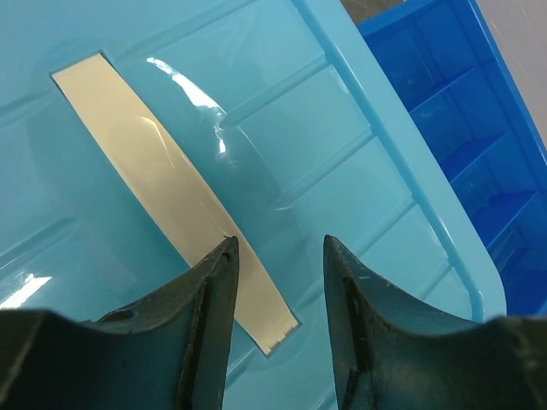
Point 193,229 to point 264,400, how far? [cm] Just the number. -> 7.7
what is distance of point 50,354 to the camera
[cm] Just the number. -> 3.6
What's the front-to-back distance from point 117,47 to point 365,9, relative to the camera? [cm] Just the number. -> 28.9
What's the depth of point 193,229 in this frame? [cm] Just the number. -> 13.9
